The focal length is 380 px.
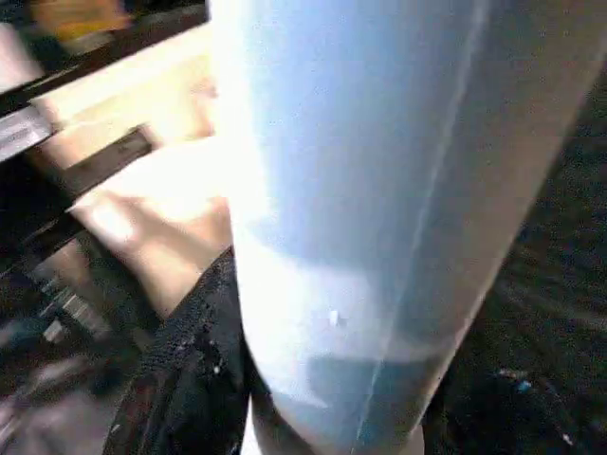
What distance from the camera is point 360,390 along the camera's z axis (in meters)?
0.07

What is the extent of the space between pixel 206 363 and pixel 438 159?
0.05 metres

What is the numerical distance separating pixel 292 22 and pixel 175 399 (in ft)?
0.18

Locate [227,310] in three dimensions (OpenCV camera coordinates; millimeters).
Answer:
(-15, 15, 74)

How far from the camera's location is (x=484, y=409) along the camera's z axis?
65 millimetres

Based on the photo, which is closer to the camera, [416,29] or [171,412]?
[416,29]

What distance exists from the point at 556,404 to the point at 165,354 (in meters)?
0.06

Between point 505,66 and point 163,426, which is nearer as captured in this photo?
point 505,66

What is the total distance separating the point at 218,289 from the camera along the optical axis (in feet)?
0.25

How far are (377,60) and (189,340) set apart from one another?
0.05 metres

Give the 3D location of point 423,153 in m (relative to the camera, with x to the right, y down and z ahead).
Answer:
(0.012, -0.008, 0.039)

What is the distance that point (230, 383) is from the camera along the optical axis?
71 millimetres

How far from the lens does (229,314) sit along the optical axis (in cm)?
7.4

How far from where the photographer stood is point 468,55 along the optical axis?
0.03m

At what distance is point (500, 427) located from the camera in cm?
6.3

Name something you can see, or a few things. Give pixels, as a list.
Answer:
- tube (379,217)

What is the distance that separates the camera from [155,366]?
0.06m
